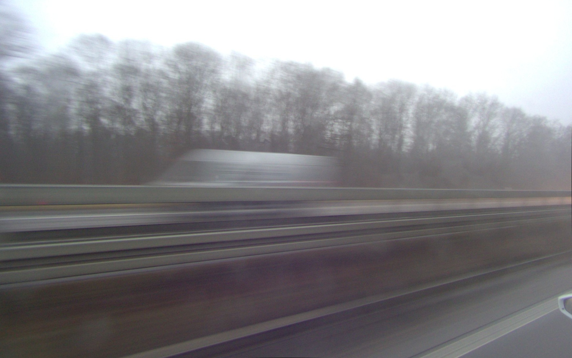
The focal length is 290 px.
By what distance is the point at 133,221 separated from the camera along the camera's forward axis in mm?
3531

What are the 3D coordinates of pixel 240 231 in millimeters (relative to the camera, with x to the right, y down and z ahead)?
(-582, 596, 3606)

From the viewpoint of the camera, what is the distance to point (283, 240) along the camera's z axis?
392cm

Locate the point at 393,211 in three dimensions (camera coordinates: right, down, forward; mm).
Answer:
(2203, 620, 6154)

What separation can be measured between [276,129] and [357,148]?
489 inches

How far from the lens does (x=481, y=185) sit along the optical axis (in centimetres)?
709

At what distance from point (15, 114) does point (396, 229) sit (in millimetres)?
43634

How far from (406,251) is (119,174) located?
4.86 metres

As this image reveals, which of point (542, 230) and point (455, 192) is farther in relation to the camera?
point (542, 230)

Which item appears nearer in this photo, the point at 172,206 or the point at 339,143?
the point at 172,206

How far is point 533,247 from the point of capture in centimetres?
614

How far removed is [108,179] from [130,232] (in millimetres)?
750

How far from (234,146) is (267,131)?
7.58 m

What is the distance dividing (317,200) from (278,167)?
24.8 feet

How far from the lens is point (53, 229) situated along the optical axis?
329 centimetres

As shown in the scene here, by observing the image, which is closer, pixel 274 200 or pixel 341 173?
pixel 274 200

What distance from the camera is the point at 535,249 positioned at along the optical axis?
602 cm

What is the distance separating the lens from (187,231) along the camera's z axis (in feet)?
12.5

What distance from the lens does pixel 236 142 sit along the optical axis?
4164cm

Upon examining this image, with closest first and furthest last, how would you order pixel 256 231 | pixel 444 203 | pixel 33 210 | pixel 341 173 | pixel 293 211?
pixel 33 210 → pixel 256 231 → pixel 293 211 → pixel 444 203 → pixel 341 173

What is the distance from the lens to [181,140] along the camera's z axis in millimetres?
42484

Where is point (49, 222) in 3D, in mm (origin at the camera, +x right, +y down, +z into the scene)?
(-2455, 405, 3013)

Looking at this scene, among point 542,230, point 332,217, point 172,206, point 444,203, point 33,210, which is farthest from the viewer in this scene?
point 542,230
